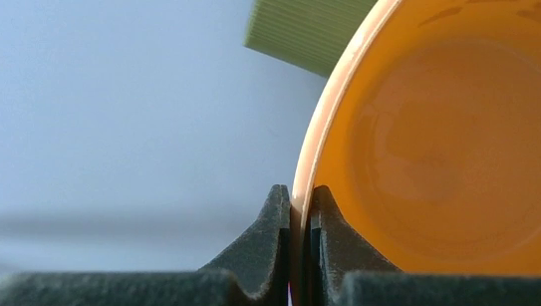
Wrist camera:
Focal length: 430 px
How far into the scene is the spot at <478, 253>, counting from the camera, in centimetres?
18.4 centimetres
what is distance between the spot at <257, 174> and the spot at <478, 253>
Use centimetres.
47.8 centimetres
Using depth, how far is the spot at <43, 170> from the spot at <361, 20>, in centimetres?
50.5 centimetres
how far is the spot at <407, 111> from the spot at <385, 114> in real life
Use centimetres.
1.0 centimetres
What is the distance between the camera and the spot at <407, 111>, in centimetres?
17.7 centimetres
